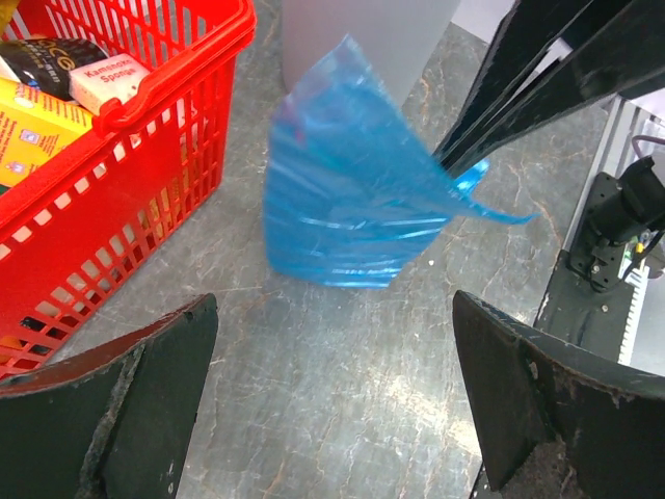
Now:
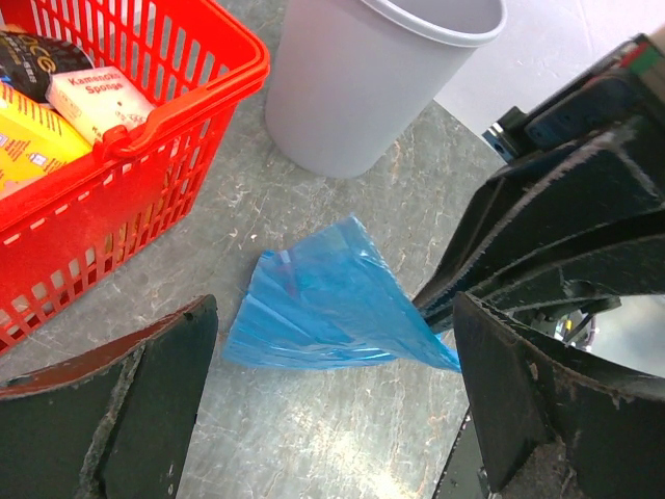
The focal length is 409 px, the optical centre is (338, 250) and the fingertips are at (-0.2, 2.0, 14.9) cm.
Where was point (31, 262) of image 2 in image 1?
[71, 241]
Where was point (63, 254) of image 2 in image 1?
[101, 231]
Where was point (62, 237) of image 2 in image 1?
[93, 214]
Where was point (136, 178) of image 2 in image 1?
[149, 149]
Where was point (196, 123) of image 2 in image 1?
[191, 85]
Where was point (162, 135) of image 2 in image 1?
[156, 102]
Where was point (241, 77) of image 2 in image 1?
[227, 31]
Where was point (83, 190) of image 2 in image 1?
[94, 164]
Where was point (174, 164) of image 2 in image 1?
[186, 133]
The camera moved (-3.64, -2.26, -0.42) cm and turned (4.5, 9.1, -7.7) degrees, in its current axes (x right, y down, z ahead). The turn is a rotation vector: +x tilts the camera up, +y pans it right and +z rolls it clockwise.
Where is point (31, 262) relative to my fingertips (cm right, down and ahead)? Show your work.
Match in image 1: (71, 241)
Lens distortion: small
With the camera's turn undone = (71, 241) rotated by (-4.5, -9.1, 7.7) degrees = (-30, 229)
Disparity in x = -30 - 31 = -61 px
Pixels from centre = -30 - 338 = -368 px
Depth = (focal length * move right - pixels from centre * move ahead) / disparity = (409 * (-3.64) - (-368) * (-0.42)) / (-61) = (-1488.76 - 154.56) / (-61) = -1643.32 / (-61) = 26.9 cm
Right of the camera ~ -20.5 cm
Down from the camera ~ 0.8 cm
Offset = (right, down, depth) - fingertips = (-20.5, 0.8, 26.9) - (-0.2, 2.0, 14.9) = (-20.3, -1.2, 12.0) cm
Is that point where the fingertips would close? no
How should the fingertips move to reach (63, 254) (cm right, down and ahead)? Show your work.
Match in image 1: (101, 231)
Lens distortion: small
With the camera's turn undone = (101, 231) rotated by (-4.5, -9.1, 7.7) degrees = (9, 223)
Disparity in x = 9 - 63 = -54 px
Pixels from centre = 9 - 338 = -329 px
Depth = (focal length * move right - pixels from centre * move ahead) / disparity = (409 * (-3.64) - (-329) * (-0.42)) / (-54) = (-1488.76 - 138.18) / (-54) = -1626.94 / (-54) = 30.1 cm
Right of the camera ~ -20.5 cm
Down from the camera ~ 0.3 cm
Offset = (right, down, depth) - fingertips = (-20.5, 0.3, 30.1) - (-0.2, 2.0, 14.9) = (-20.3, -1.7, 15.2) cm
Is that point where the fingertips would close? no
